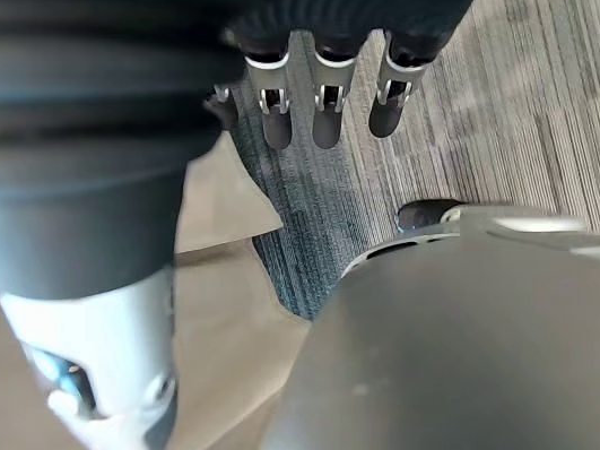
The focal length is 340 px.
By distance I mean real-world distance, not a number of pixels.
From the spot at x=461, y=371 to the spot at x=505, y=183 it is 21.2in.
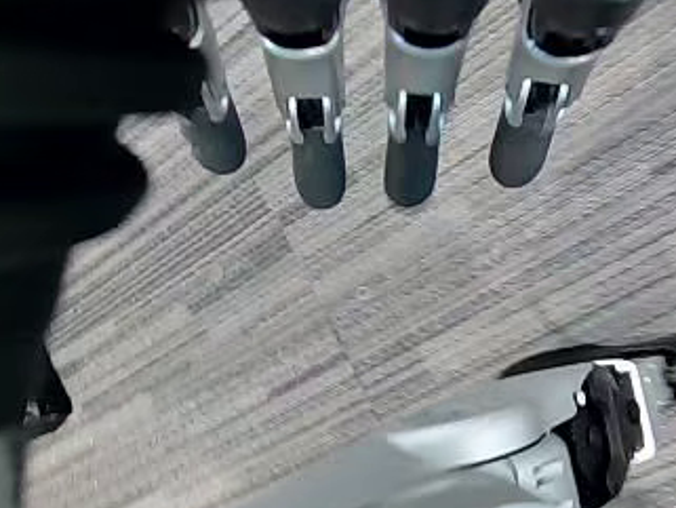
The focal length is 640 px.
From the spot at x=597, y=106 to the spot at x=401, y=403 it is 12.9in.
